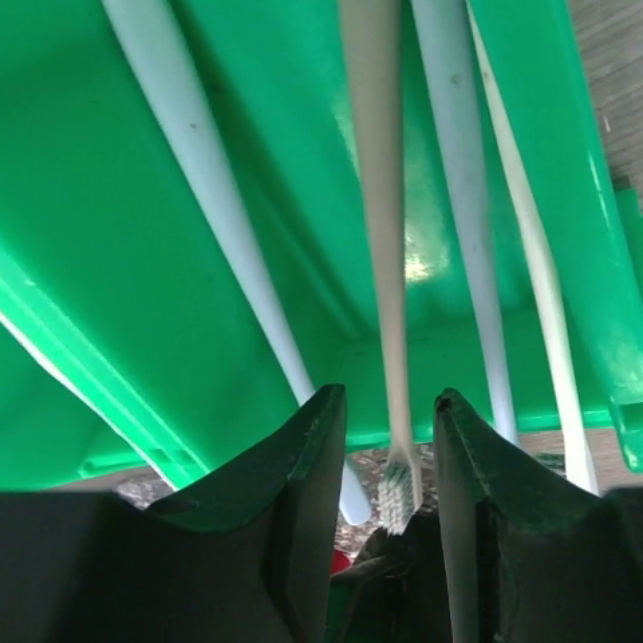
Relative to the TCP, is the white toothbrush near (146, 27) off to the right? no
I want to know how far the white toothbrush near (146, 27) is from the camera. I need it in cm. Digits only. 14
